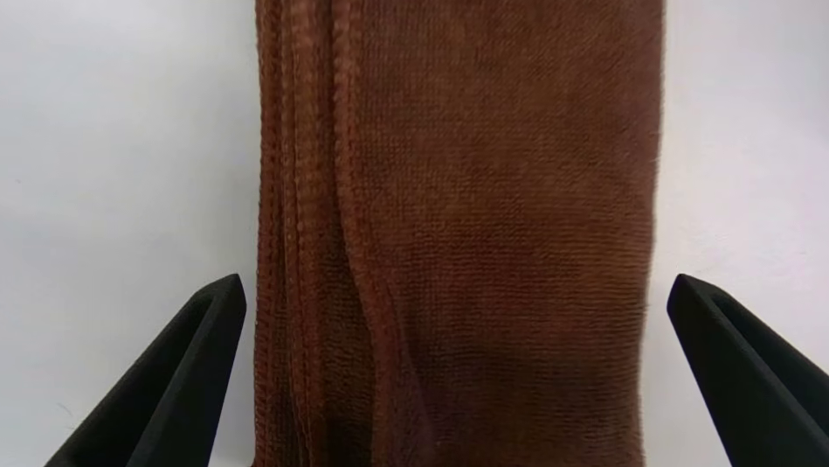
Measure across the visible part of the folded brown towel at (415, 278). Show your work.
Real span ≈ 9.0 cm
Opposite edges: (258, 275), (647, 284)
Span in the image = √((647 − 258)² + (284 − 275)²) = 389 px
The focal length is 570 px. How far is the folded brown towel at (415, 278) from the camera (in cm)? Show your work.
Depth = focal length × real span ÷ span in the image = 570 × 9.0 ÷ 389 = 13.2 cm
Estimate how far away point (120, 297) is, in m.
0.17
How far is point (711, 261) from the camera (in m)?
0.18
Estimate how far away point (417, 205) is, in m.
0.12
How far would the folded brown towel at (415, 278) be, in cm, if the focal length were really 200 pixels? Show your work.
Depth = focal length × real span ÷ span in the image = 200 × 9.0 ÷ 389 = 4.6 cm
